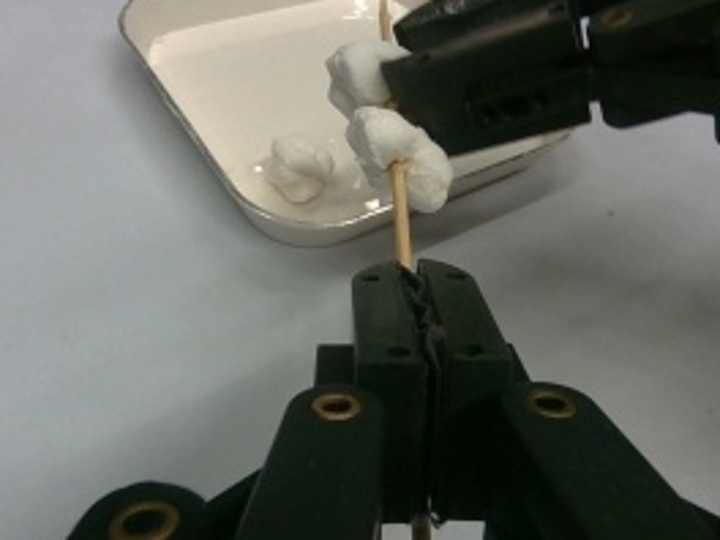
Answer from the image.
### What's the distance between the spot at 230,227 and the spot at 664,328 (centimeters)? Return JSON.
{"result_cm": 15.3}

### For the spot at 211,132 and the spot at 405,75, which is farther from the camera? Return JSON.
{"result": "spot at 211,132"}

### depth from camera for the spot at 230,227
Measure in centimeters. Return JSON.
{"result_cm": 20.4}

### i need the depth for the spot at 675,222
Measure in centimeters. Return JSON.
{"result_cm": 23.8}

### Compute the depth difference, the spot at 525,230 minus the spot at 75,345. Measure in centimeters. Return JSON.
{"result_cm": 5.4}

